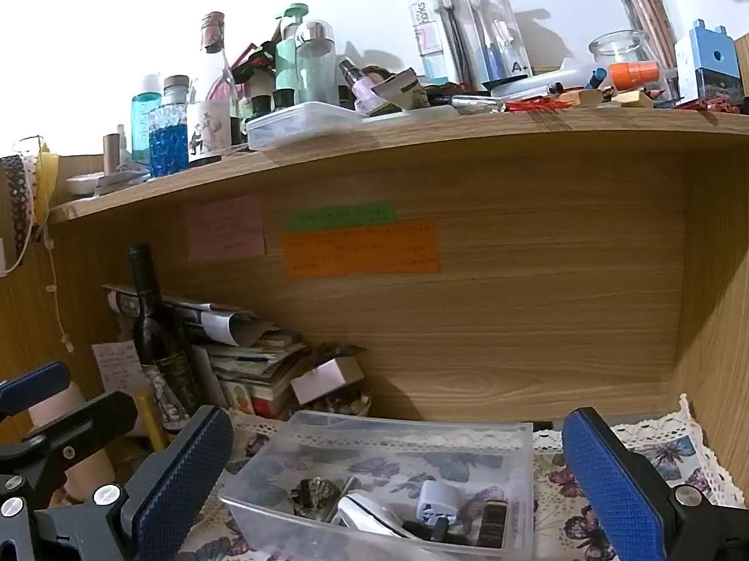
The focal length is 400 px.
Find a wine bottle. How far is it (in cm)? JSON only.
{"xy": [162, 347], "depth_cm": 38.8}
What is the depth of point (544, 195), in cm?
42.0
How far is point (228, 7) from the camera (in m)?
0.453
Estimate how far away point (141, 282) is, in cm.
37.9
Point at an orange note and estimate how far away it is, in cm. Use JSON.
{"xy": [407, 246], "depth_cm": 47.7}
